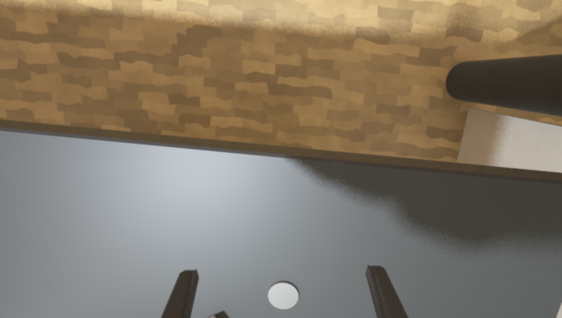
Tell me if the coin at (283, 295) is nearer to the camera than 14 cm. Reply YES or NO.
NO
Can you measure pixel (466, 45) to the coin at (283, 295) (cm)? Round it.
76 cm
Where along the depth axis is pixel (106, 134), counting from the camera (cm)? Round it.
24 cm
